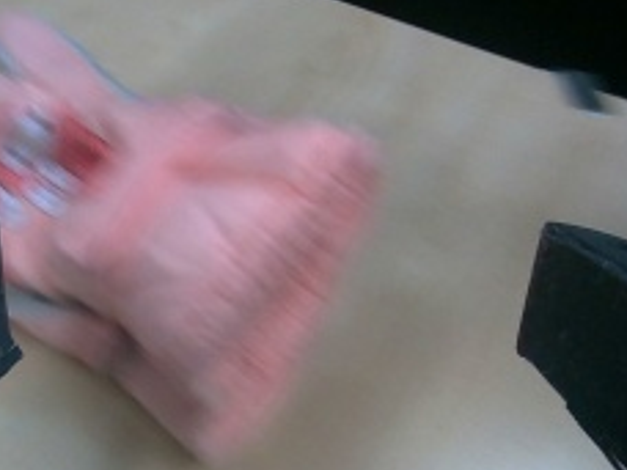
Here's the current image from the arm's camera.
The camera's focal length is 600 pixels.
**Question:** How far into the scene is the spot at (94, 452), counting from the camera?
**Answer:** I'd estimate 0.20 meters.

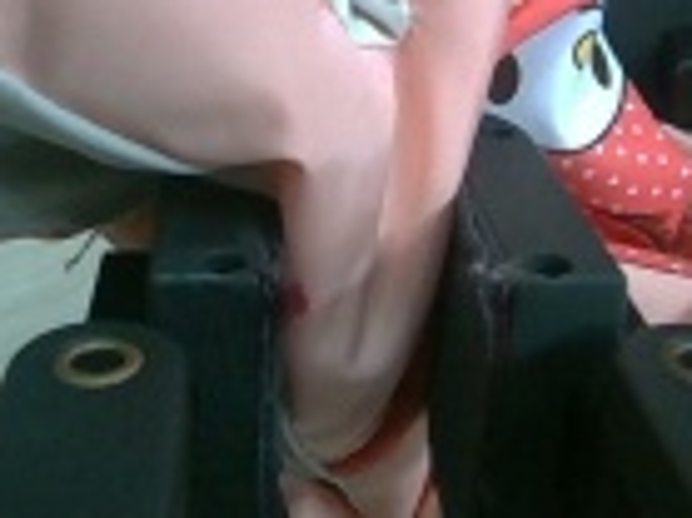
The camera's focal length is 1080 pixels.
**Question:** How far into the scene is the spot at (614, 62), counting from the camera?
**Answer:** I'd estimate 0.10 meters.

